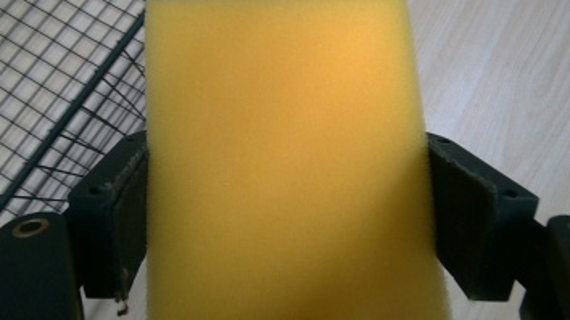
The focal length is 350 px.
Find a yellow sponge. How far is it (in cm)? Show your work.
Location: (290, 230)
Opposite edges: (150, 155), (426, 153)
Size in pixels = √((426 − 150)² + (155 − 153)²) = 276 px
Actual size ≈ 6.4 cm
Distance from the camera = focal length × actual size ÷ size in pixels = 350 × 6.4 ÷ 276 = 8.1 cm
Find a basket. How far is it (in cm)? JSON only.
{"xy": [26, 2], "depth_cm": 21.8}
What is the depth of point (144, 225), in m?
0.079
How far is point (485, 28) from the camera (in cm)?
22.2
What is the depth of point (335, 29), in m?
0.083
